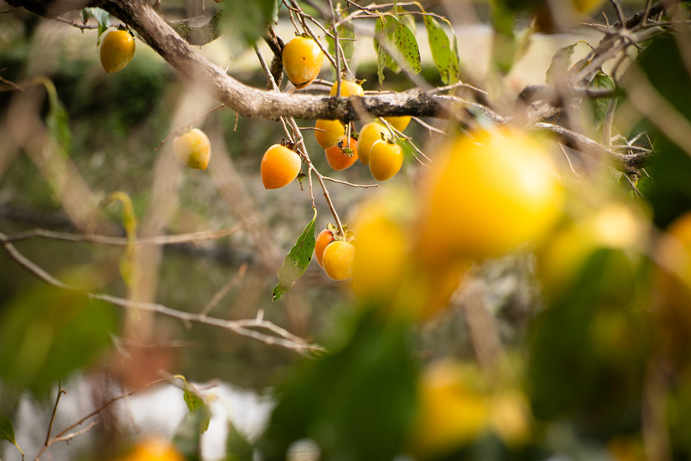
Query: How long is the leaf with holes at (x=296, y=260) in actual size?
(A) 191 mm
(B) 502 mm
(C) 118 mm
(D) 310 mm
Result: (C) 118 mm
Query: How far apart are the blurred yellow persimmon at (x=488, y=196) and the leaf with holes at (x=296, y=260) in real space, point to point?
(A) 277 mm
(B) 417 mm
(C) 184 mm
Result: (B) 417 mm
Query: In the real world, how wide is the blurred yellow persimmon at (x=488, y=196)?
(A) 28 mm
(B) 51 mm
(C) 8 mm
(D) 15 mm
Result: (B) 51 mm
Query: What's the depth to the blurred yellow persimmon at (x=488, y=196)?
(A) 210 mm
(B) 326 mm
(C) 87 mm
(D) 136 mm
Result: (A) 210 mm
